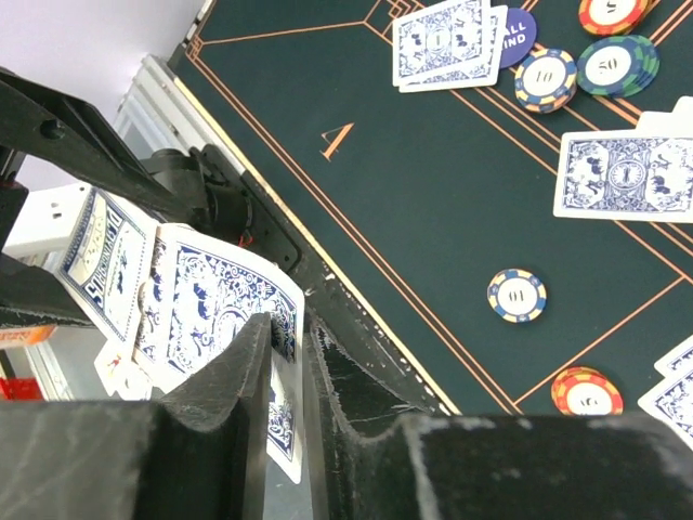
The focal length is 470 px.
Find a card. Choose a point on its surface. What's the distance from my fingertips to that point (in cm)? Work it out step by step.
Where the fingertips would meet: pixel (284, 349), depth ≈ 14.8 cm
Card: pixel (627, 179), depth ≈ 33.1 cm
Forward = object depth - fingertip depth = 33.1 - 14.8 = 18.3 cm
Right of the fingertips ≈ 24.2 cm
Down from the fingertips ≈ -8.8 cm
Distance = √(forward² + right² + down²) = √(18.3² + 24.2² + (-8.8)²) = 31.6 cm
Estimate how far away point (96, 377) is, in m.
0.734
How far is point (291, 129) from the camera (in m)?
0.513
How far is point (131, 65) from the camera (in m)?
0.662
